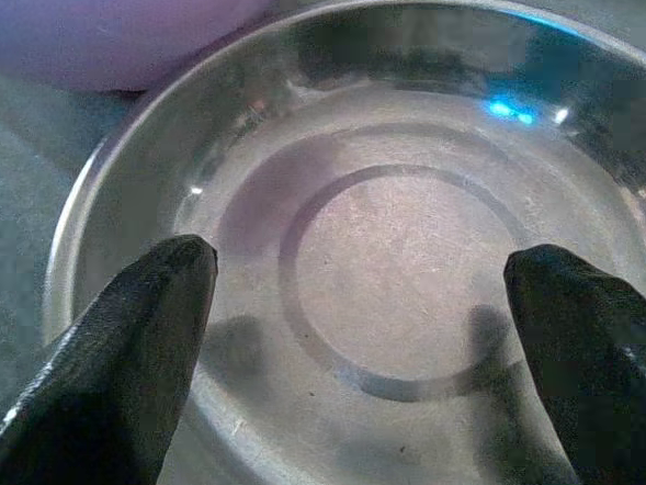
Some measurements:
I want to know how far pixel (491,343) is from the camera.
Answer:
11.3 cm
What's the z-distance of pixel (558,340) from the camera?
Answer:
7.8 cm
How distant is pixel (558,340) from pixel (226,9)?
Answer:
12.1 cm
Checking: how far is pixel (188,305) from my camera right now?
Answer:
8.5 cm
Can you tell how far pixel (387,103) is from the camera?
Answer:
15.2 cm
